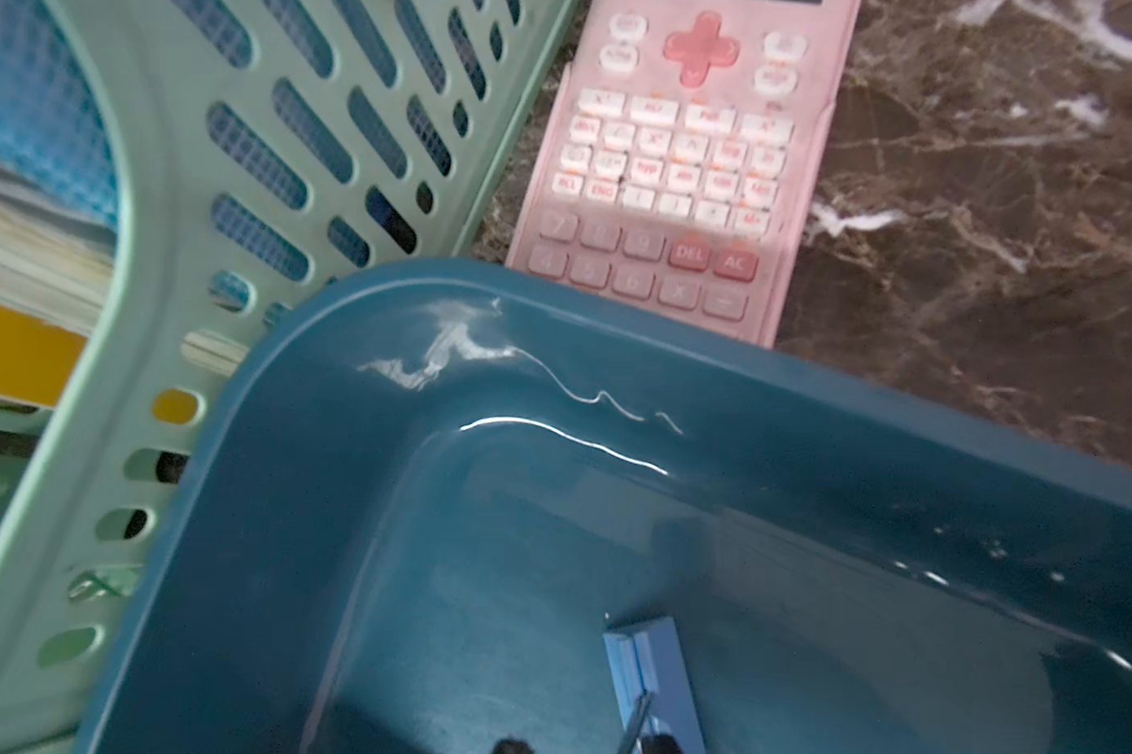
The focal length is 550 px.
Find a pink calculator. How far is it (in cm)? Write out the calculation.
Position in the image: (666, 205)
Endpoints: (559, 91), (819, 159)
Size in the image = √((819 − 559)² + (159 − 91)²) = 269 px
Real size ≈ 8.0 cm
Distance from the camera = focal length × real size / size in the image = 550 × 8.0 / 269 = 16.4 cm
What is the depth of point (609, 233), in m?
0.16
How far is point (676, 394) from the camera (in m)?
0.12
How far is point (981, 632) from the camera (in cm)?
14.2
